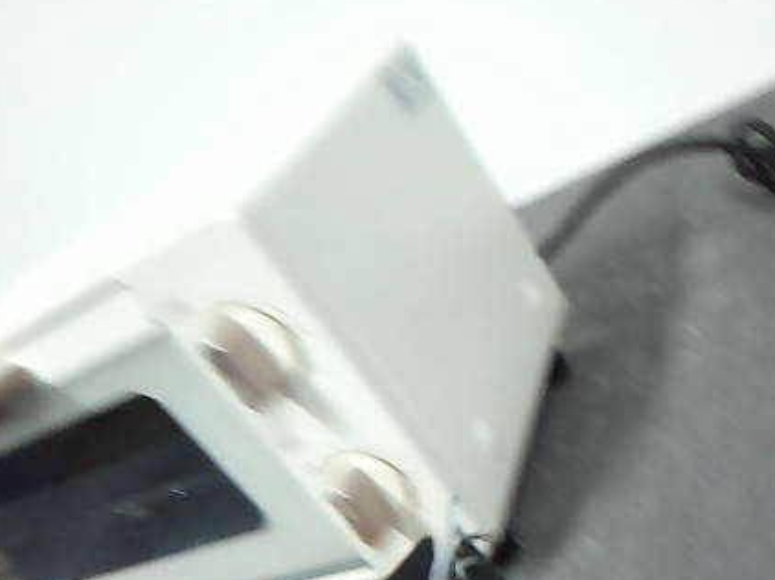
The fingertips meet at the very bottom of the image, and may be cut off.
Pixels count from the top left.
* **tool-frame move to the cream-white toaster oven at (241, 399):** left by 76 mm, down by 39 mm, forward by 171 mm
